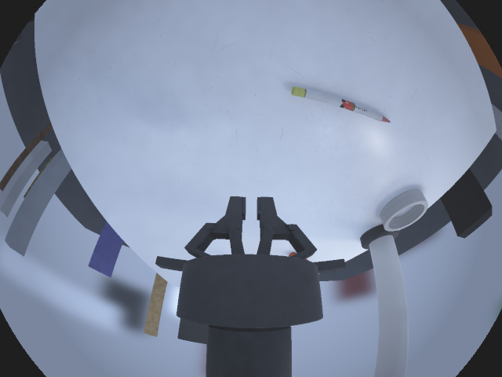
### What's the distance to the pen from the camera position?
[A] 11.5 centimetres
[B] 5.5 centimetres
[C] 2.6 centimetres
A

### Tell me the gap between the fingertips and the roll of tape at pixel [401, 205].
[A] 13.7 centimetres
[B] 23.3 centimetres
B

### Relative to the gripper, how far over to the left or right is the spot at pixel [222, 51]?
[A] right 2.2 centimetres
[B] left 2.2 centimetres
B

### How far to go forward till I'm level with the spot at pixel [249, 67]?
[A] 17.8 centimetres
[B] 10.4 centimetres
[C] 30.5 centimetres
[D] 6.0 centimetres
D

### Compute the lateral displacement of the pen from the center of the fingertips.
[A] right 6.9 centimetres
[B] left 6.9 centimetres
A

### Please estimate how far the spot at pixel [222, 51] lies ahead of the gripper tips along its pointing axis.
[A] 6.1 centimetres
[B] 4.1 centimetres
A

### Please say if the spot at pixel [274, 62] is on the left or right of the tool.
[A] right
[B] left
A

